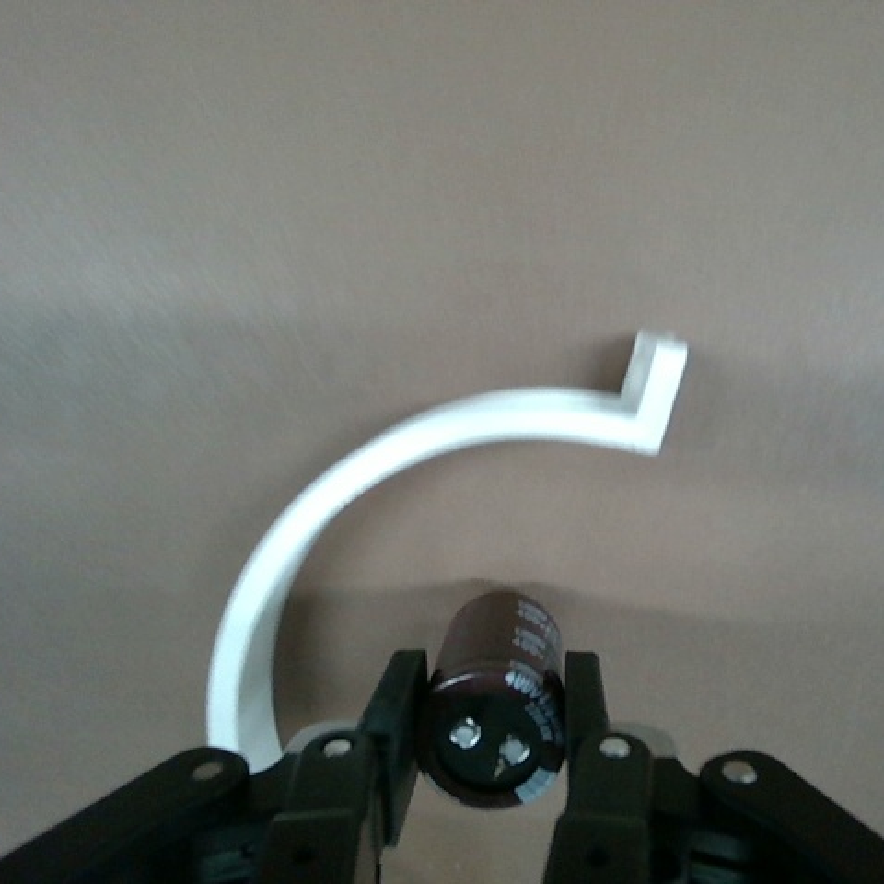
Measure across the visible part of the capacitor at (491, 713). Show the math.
True span ~ 5.1 cm
Opposite edges: (491, 592), (491, 807)
Span in the image = 807 - 592 = 215 px
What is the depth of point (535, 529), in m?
0.187
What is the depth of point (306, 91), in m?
0.171
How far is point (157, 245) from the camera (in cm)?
17.4
